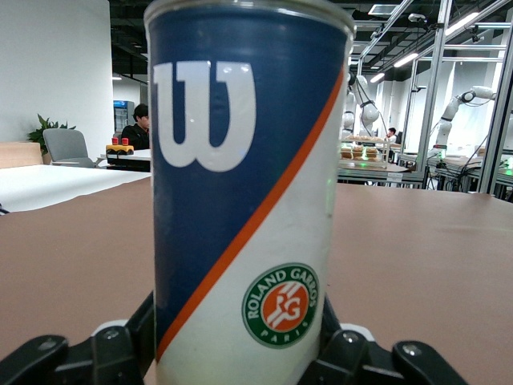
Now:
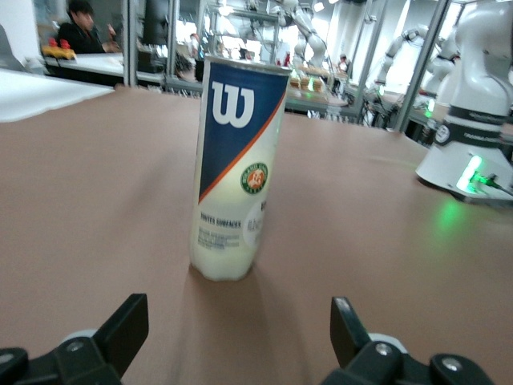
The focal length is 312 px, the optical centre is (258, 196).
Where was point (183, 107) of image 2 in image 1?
hidden
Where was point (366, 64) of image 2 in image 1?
[426, 129]
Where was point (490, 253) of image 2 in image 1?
out of view
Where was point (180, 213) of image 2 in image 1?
hidden
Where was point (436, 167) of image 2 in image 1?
out of view
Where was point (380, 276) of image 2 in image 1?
out of view
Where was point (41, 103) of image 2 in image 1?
[76, 190]
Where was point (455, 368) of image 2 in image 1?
on the gripper
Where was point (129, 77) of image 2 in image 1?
hidden
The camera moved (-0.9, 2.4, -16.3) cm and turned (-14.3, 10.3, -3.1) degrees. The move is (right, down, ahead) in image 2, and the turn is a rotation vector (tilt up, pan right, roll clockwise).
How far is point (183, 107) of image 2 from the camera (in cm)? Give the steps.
Same point in image 1: hidden, so can't triangulate
Depth by eye ≈ 108.9 cm
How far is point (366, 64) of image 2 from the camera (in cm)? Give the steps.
Same point in image 1: (426, 129)
Lens distortion: small
Corrected for the turn = (426, 129) rotated by (14.3, -10.3, 3.1) degrees = (375, 58)
Shift in x = 375 - 366 = 9 px, too small to triangulate
Depth by eye ≈ 194.0 cm
